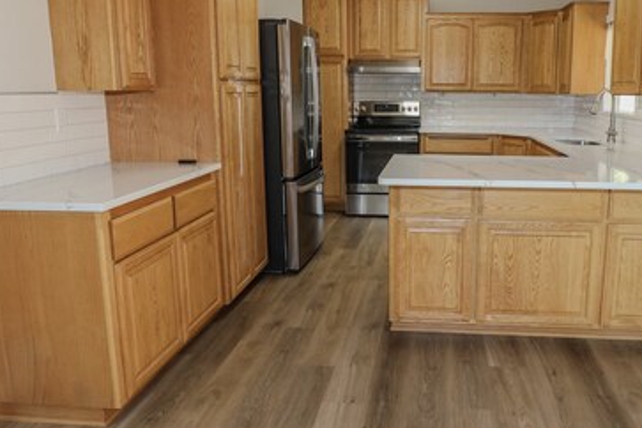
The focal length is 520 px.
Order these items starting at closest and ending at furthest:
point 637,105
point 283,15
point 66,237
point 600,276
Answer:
point 66,237 < point 600,276 < point 637,105 < point 283,15

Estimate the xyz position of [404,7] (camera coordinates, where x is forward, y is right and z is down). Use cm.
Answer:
(521, 87, -214)

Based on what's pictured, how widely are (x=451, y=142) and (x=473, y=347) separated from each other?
116 inches

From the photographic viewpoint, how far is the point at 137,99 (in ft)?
10.1

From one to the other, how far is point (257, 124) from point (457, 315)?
1844 millimetres

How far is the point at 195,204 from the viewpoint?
281 cm

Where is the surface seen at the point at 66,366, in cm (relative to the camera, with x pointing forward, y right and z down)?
(224, -98, 59)

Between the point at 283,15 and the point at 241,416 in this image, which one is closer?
the point at 241,416

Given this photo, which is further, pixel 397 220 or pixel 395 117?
pixel 395 117

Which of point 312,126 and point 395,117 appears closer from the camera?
point 312,126

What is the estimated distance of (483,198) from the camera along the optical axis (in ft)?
8.54

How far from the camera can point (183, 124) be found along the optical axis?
3.05 meters

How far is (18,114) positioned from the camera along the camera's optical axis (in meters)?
2.48

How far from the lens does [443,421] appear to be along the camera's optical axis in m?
2.12

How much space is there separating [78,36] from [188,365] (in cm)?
167

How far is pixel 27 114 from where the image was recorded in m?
2.53

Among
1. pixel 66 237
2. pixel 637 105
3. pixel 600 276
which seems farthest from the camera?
pixel 637 105

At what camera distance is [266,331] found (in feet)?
9.96

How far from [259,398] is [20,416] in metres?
0.95

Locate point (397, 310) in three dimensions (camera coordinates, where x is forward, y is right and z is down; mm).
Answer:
(2858, 427, 520)

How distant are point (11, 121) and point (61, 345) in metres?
1.00

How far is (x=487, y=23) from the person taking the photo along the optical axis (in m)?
5.15

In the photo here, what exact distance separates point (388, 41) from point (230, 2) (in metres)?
2.57
